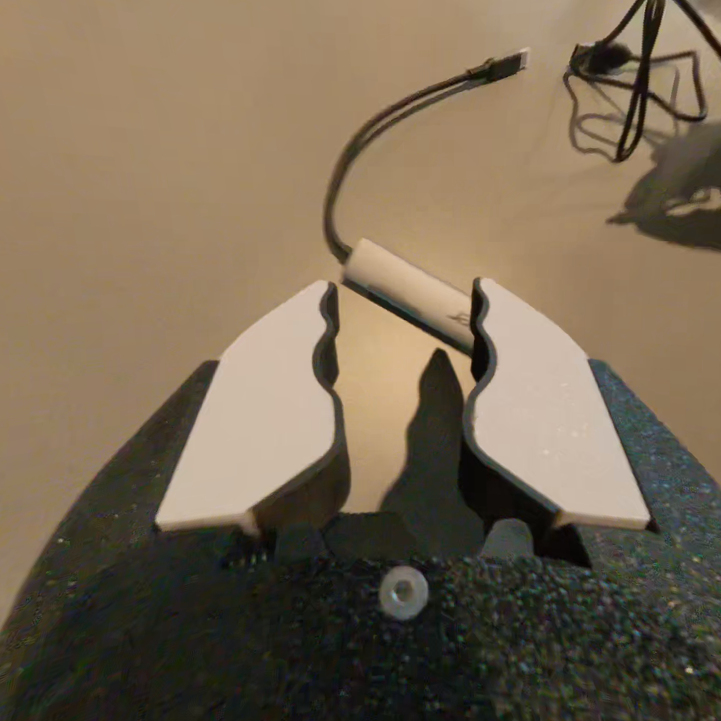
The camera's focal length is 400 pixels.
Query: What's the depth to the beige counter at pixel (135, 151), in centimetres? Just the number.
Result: 20.2
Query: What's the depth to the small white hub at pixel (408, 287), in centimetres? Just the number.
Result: 17.5
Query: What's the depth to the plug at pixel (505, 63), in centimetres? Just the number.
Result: 21.1
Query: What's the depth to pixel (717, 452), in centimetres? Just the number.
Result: 17.0
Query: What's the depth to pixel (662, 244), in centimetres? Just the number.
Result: 19.4
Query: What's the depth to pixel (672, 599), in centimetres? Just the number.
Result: 5.1
